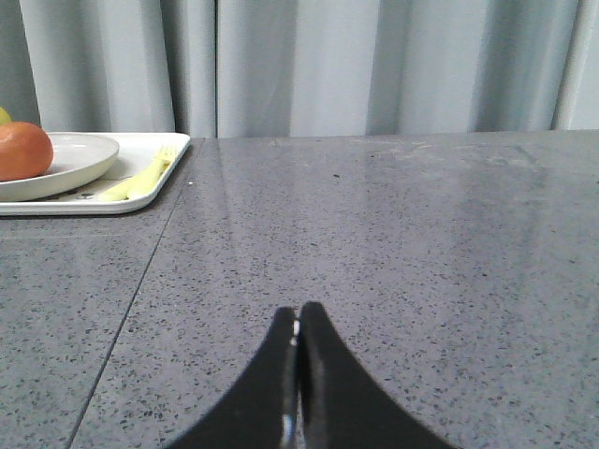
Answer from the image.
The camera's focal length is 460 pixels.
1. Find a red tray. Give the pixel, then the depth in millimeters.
I don't see a red tray.
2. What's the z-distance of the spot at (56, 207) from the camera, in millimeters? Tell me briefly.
409 mm.
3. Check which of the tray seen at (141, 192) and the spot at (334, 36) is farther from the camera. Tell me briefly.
The spot at (334, 36) is more distant.
